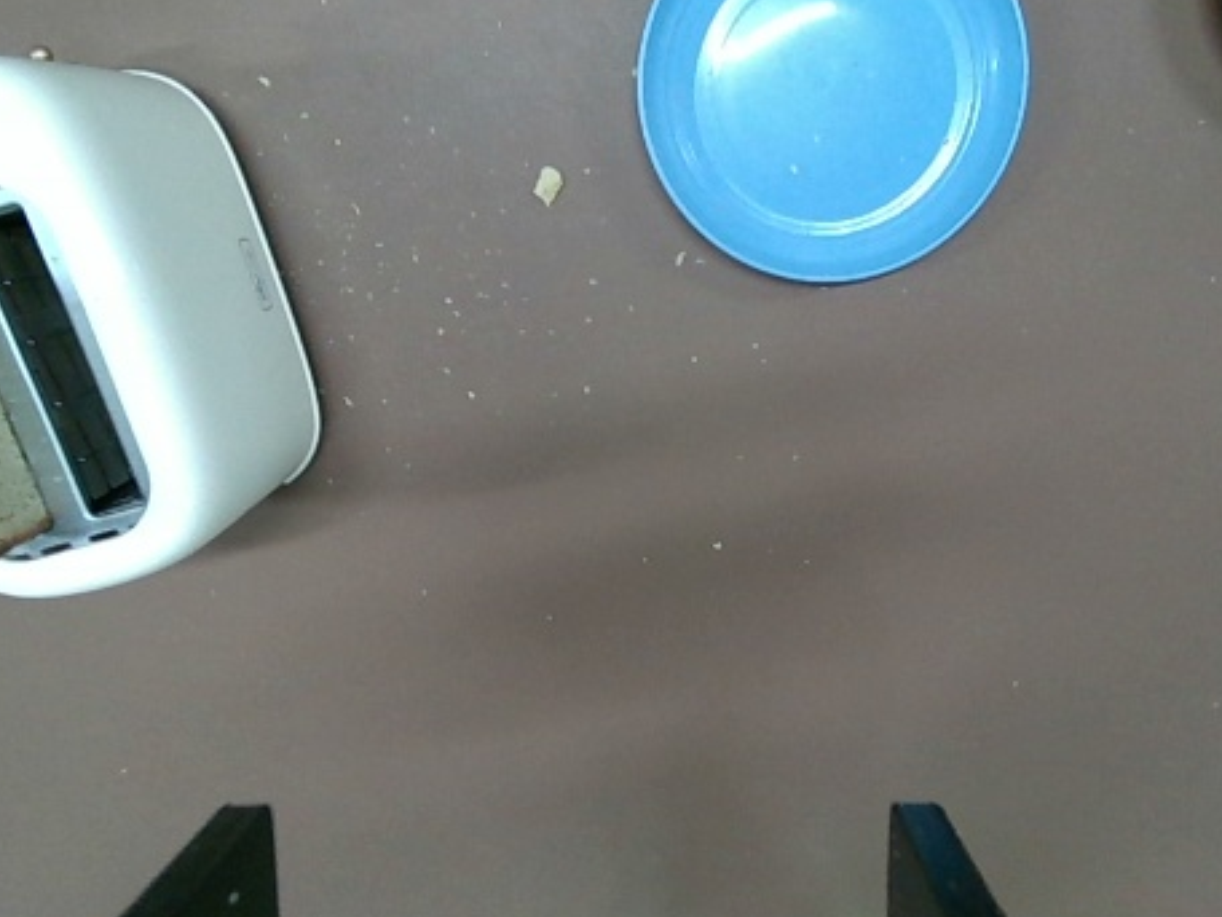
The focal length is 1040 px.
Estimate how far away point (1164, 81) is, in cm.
55.0
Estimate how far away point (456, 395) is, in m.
0.590
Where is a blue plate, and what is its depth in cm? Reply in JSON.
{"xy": [837, 57], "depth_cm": 53.8}
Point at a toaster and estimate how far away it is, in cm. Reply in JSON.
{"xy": [81, 205], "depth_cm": 40.6}
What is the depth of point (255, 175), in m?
0.558
